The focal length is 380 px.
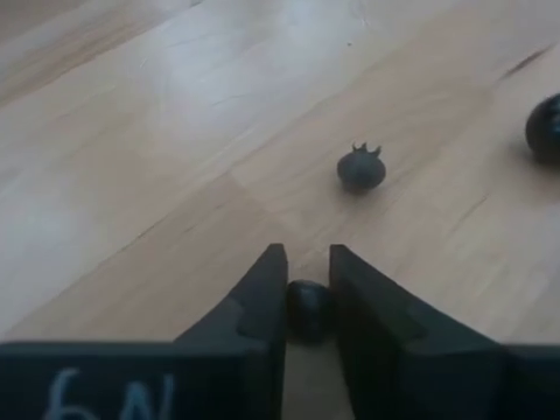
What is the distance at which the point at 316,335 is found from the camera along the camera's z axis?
0.094m

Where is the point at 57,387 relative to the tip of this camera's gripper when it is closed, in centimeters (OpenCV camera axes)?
(-2.6, -0.2, -7.7)

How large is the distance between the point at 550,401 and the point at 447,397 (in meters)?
0.012

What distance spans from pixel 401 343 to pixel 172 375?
0.130 ft

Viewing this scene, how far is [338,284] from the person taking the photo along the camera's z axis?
8.4 cm

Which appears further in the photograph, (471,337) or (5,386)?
(471,337)

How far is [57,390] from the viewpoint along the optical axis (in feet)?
0.108

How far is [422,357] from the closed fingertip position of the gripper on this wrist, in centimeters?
5.7

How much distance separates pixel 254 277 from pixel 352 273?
2.3 cm

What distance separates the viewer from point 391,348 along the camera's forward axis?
0.062 metres

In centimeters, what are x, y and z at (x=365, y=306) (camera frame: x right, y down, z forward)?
(1.7, 1.9, 7.5)

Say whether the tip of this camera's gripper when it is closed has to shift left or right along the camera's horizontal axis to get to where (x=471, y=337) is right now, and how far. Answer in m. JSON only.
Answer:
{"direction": "right", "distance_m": 0.025}

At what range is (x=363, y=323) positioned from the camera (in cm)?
6.9

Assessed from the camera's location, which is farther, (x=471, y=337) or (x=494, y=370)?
(x=471, y=337)

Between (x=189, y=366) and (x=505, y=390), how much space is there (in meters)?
0.030

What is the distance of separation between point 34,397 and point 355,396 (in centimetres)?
6.1

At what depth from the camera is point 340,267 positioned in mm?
93

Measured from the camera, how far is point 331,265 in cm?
9.3

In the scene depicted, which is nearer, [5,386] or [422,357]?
[5,386]

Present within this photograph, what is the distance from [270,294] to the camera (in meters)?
0.077

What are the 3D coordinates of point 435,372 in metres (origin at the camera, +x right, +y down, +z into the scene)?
(0.020, 0.021, 0.049)

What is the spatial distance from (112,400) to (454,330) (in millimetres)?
54

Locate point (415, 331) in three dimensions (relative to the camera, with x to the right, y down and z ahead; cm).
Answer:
(2.2, 2.0, 6.3)

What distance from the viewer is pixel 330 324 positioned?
9.4 centimetres
